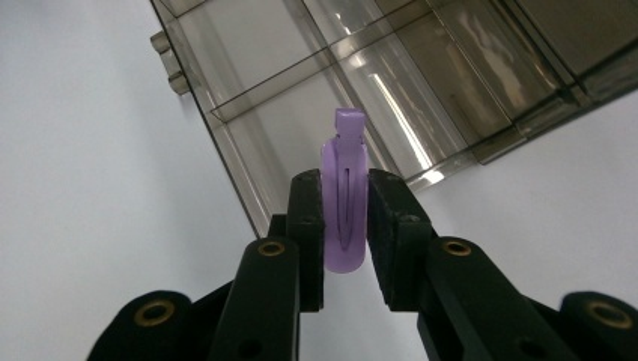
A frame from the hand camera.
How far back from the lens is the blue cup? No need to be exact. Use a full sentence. I can't answer that: there isn't a blue cup in the photo.
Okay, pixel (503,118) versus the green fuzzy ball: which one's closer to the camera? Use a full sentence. No green fuzzy ball in view, so I can't say.
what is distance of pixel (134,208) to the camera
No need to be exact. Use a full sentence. The range from the camera to pixel (134,208) is 7 inches.
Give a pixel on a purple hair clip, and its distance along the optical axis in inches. (343,218), 4 inches
